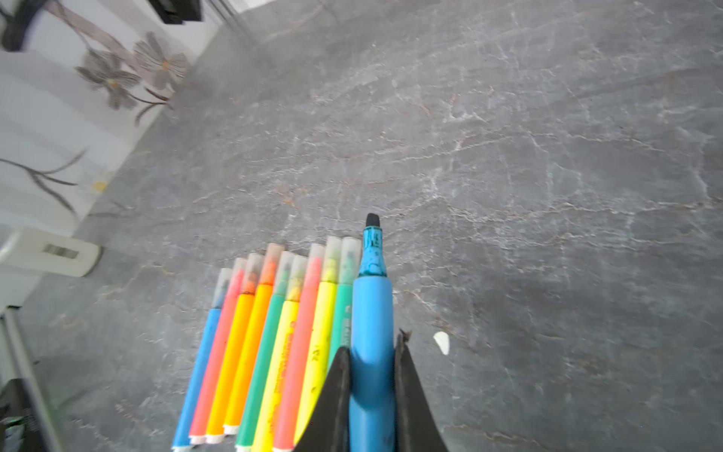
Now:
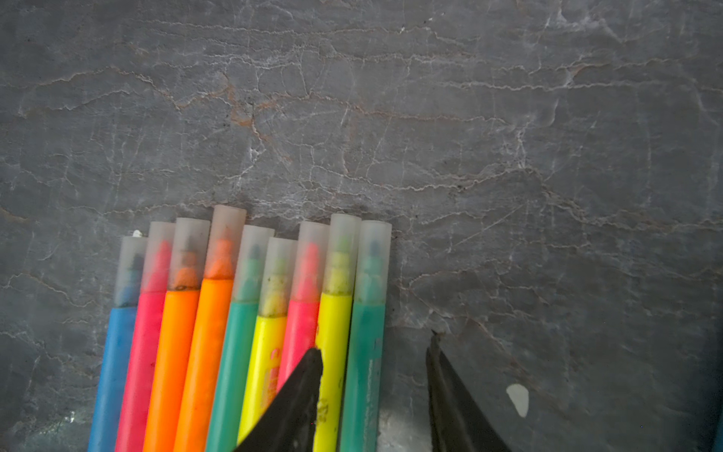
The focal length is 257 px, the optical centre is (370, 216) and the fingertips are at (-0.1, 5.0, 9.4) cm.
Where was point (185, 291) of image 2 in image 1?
[248, 294]
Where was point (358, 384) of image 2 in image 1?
[338, 336]
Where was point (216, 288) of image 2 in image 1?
[264, 289]
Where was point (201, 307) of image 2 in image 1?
[255, 301]
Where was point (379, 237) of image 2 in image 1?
[352, 247]
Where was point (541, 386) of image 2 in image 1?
[456, 331]
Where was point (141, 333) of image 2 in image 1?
[222, 323]
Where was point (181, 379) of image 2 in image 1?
[240, 347]
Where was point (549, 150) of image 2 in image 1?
[450, 185]
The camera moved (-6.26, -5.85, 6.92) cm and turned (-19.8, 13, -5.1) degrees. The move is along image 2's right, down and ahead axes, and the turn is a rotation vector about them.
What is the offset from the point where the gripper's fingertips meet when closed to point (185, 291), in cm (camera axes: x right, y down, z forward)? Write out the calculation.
In image 1: (248, 294)
Lens distortion: small
Corrected for the turn = (248, 294) rotated by (19.8, -13, 5.1) degrees = (170, 192)
Disparity in y = 192 - 291 = -99 px
Pixels from centre = 192 - 216 = -24 px
Depth = (focal length * move down - pixels from centre * move ahead) / disparity = (257 * (-5.85) - (-24) * 6.92) / (-99) = (-1503.45 - (-166.08)) / (-99) = -1337.37 / (-99) = 13.5 cm
Right of the camera ≈ -9.8 cm
Down from the camera ≈ 3.7 cm
Offset = (right, down, depth) - fingertips = (-9.8, 3.7, 13.5) - (-0.1, 5.0, 9.4) = (-9.7, -1.3, 4.1) cm
If I closed now, would that point be between the fingertips? no
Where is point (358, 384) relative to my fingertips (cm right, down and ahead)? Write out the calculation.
In image 1: (338, 336)
Lens distortion: small
Corrected for the turn = (338, 336) rotated by (19.8, -13, 5.1) degrees = (275, 237)
Disparity in y = 237 - 384 = -147 px
Pixels from centre = 237 - 216 = 21 px
Depth = (focal length * move down - pixels from centre * move ahead) / disparity = (257 * (-5.85) - 21 * 6.92) / (-147) = (-1503.45 - 145.32) / (-147) = -1648.77 / (-147) = 11.2 cm
Right of the camera ≈ -0.5 cm
Down from the camera ≈ 6.9 cm
Offset = (right, down, depth) - fingertips = (-0.5, 6.9, 11.2) - (-0.1, 5.0, 9.4) = (-0.4, 1.9, 1.8) cm
If I closed now, would that point be between the fingertips? no
